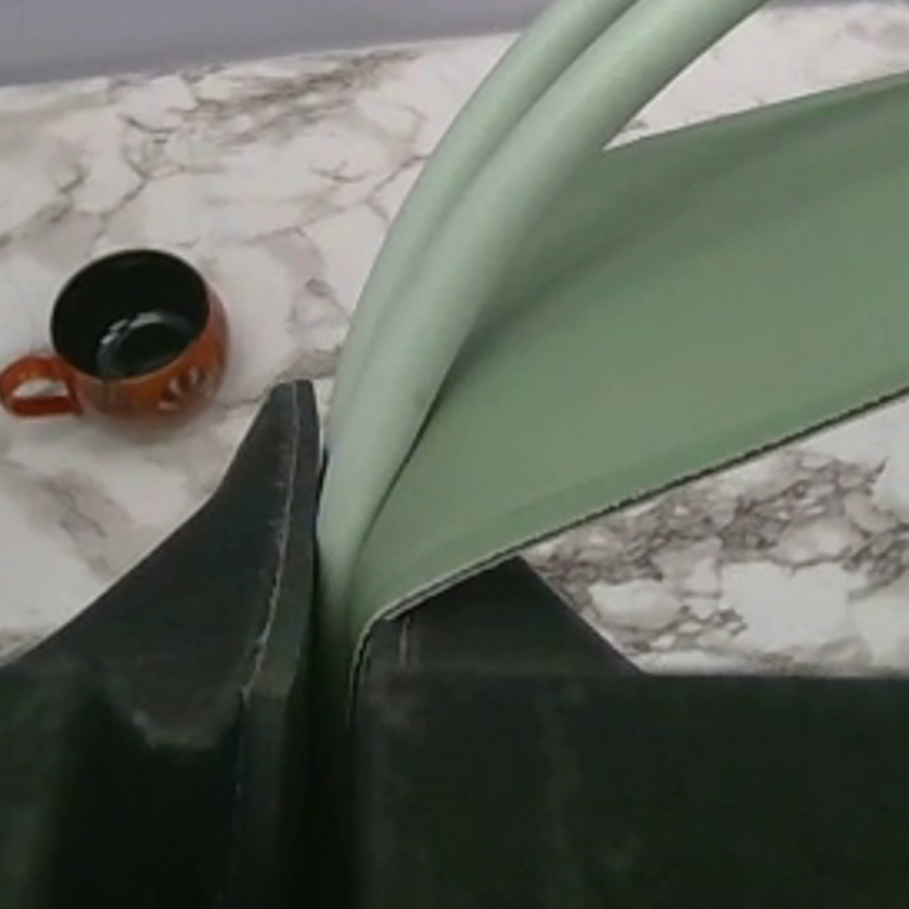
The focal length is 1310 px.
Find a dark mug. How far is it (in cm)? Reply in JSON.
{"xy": [141, 317], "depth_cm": 63.3}
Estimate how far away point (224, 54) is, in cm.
75.9
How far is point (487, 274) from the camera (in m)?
0.101
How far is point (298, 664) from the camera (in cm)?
7.9
